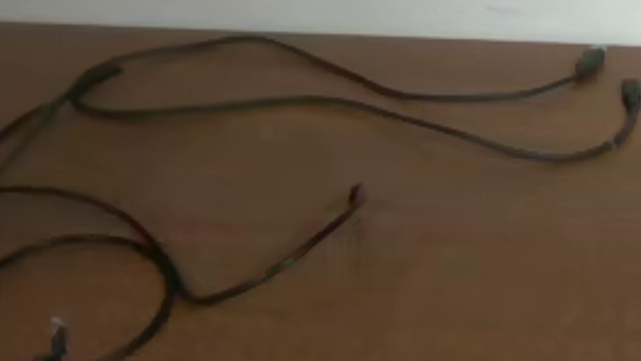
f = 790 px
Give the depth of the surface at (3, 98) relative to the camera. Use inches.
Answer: 23.5 in
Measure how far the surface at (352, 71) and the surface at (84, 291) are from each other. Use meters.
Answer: 0.256 m
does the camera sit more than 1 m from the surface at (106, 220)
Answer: no
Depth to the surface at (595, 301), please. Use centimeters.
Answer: 35.0 cm
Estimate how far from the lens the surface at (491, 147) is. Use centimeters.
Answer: 47.4 cm
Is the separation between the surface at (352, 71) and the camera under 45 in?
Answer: yes
